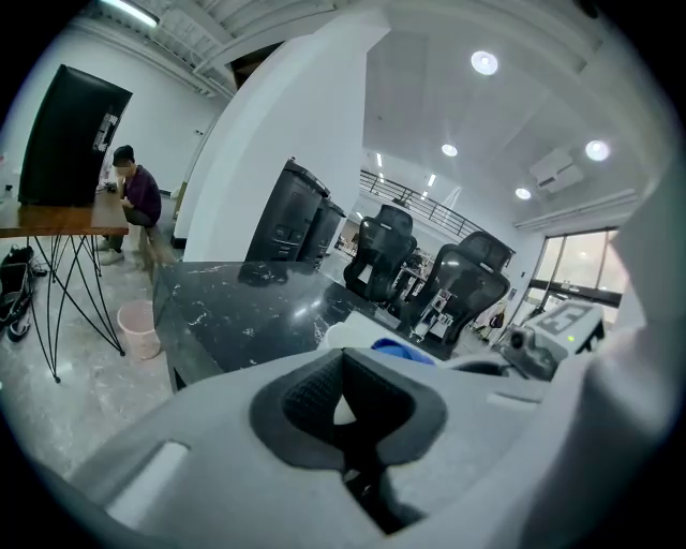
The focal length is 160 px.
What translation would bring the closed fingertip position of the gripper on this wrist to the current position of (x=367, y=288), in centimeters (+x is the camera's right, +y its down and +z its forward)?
(20.5, 9.5, 129.0)

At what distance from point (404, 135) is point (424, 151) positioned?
35.36 inches

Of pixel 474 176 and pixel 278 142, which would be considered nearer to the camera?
pixel 278 142

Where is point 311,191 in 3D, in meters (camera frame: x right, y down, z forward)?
(-0.248, -0.638, 1.188)

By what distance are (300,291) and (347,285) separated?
112.4 cm

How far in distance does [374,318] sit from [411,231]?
96.9 cm

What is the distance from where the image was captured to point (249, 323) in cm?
20.2

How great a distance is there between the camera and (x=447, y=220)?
5.74 meters

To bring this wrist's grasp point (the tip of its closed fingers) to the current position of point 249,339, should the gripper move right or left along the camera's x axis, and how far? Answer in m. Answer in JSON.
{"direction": "left", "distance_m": 0.125}

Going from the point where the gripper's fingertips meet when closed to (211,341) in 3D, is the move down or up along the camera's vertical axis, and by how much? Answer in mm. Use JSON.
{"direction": "down", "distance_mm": 24}

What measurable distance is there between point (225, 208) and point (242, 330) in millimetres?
595

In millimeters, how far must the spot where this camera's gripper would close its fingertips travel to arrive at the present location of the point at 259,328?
158

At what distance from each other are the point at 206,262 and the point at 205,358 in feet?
0.74

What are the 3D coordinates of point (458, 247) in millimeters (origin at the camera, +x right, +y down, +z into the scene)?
(666, -144, 814)

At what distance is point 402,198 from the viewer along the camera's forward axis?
19.840ft

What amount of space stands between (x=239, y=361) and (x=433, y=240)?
22.869ft

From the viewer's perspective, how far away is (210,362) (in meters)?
0.12

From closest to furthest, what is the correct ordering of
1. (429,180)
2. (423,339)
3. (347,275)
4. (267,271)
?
(267,271)
(423,339)
(347,275)
(429,180)

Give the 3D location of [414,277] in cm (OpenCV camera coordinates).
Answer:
(64.6, 4.7, 139.0)

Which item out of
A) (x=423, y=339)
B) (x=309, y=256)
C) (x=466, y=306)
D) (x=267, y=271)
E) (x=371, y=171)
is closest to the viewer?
(x=267, y=271)

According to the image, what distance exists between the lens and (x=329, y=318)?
0.33 meters

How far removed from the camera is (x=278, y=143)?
0.58 meters

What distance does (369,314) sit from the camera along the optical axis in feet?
1.62

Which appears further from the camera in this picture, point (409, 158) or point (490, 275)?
point (409, 158)

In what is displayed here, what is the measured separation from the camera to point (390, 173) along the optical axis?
5.98m

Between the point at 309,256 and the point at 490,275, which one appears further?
the point at 309,256

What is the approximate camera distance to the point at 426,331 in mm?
475
